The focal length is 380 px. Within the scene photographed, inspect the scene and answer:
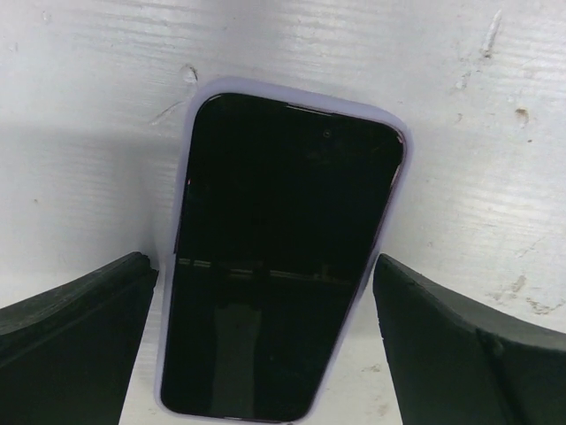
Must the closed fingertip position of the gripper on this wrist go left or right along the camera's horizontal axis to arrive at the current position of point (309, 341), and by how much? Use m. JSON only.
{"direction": "right", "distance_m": 0.021}

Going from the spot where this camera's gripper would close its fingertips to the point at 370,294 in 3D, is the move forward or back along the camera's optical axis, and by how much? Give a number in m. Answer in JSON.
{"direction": "forward", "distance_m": 0.022}

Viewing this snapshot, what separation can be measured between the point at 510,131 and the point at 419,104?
0.038 m

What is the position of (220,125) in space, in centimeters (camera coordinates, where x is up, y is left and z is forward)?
(2.8, 2.0, 12.2)

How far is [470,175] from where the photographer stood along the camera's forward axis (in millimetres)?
149

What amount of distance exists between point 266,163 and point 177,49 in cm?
4.6

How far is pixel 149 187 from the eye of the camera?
0.139 metres

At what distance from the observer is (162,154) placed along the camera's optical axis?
0.134 meters

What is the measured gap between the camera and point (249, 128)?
12.3 cm

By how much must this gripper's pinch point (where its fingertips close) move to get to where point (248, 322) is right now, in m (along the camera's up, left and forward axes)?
(-0.027, 0.005, 0.009)

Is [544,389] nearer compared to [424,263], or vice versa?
[544,389]

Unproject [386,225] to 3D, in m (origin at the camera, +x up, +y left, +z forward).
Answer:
(-0.005, -0.042, 0.155)

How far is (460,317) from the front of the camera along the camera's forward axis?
0.085m

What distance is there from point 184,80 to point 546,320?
197 millimetres

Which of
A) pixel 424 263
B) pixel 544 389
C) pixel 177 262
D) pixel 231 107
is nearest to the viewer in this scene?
pixel 544 389

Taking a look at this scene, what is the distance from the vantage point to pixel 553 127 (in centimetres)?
14.4

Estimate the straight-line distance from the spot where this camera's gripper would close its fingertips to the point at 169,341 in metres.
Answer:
0.052

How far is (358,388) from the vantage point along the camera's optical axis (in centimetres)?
19.7

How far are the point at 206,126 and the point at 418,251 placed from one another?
0.333 feet

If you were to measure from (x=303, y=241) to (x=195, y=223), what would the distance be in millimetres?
40

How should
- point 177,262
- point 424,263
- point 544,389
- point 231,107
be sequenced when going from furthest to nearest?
point 424,263 → point 177,262 → point 231,107 → point 544,389

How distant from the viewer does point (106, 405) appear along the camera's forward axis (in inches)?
4.31

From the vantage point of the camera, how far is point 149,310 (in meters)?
0.164

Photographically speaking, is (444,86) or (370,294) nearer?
(444,86)

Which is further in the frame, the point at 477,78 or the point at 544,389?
the point at 477,78

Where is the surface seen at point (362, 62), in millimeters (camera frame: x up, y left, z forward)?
(50, -26, 127)

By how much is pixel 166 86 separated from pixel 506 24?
0.113 meters
